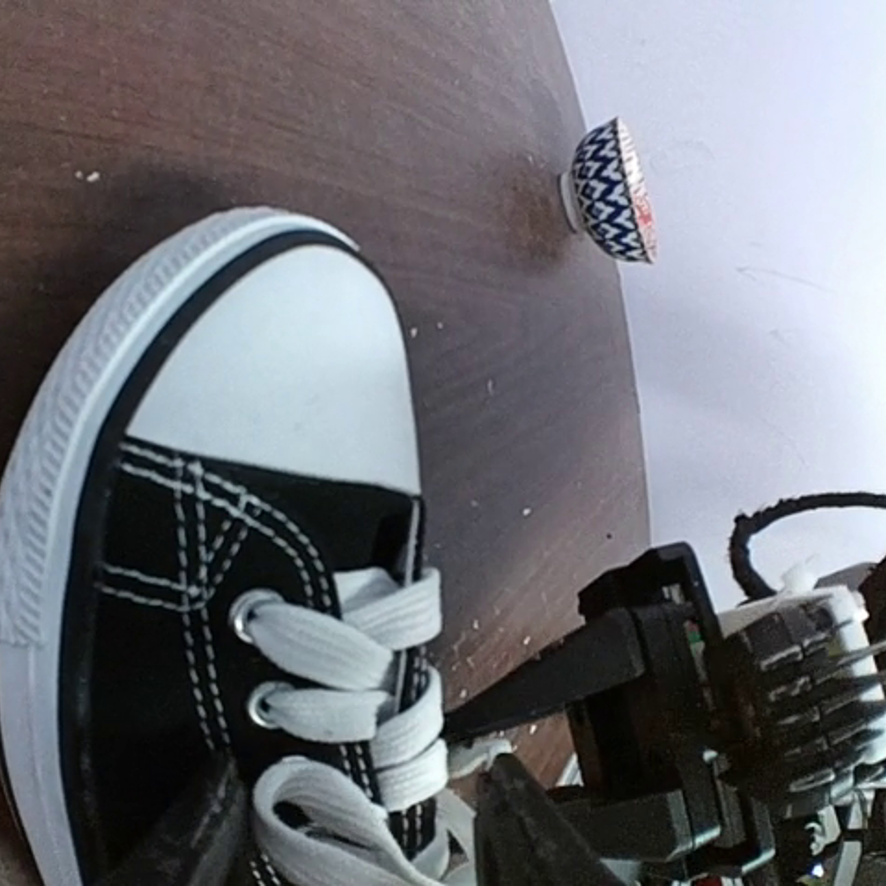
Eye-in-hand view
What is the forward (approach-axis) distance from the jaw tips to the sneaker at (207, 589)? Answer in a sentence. In the pointing direction, the distance still to close between the jaws and the sneaker at (207, 589) is 0.01 metres.
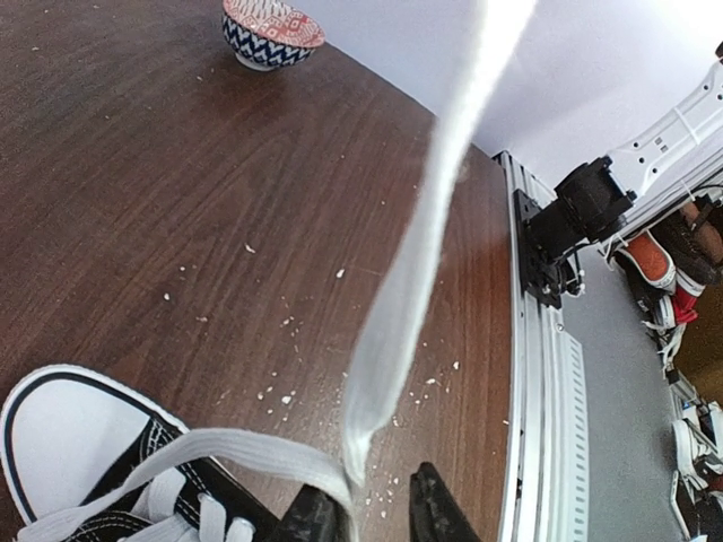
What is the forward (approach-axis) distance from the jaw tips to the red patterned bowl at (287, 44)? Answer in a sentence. In the pointing direction, the distance still to close between the jaws and the red patterned bowl at (287, 44) is 0.31 metres.
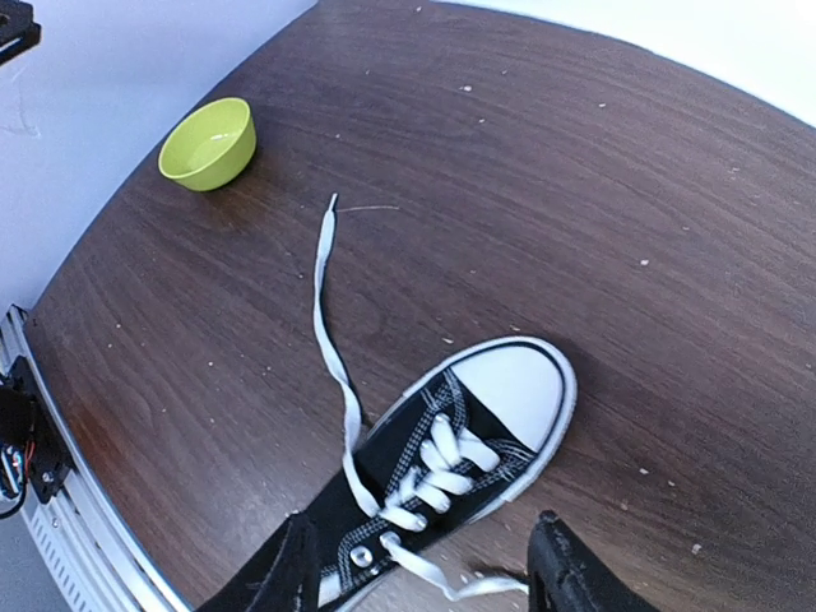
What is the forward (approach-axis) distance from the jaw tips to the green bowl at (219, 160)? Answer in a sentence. In the pointing direction, the distance still to close between the jaws and the green bowl at (219, 160) is 0.33 metres.
